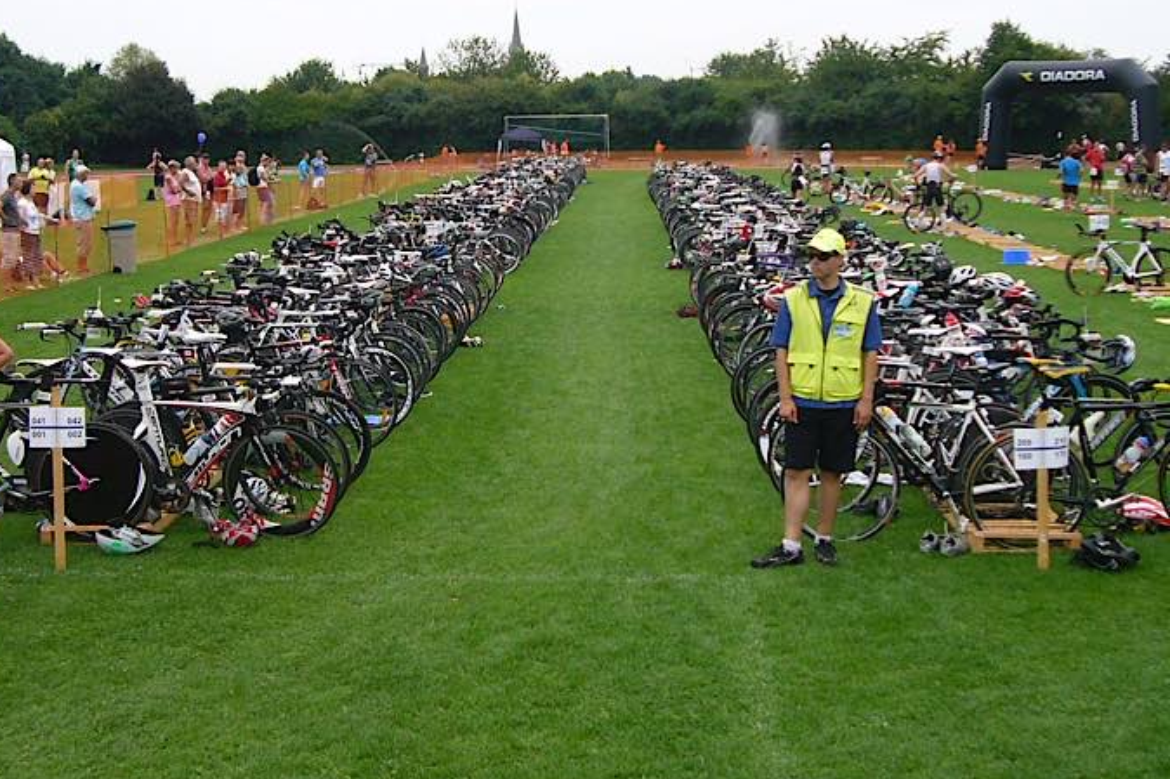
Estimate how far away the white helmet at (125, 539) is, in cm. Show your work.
Edges: (96, 544), (164, 535)
Actual size: about 34.7 cm
Size in pixels = sqrt((164 - 96)^2 + (544 - 535)^2) = 69 px
Focal length: about 1350 px
Distance = focal length * actual size / size in pixels = 1350 * 34.7 / 69 = 678.9 cm
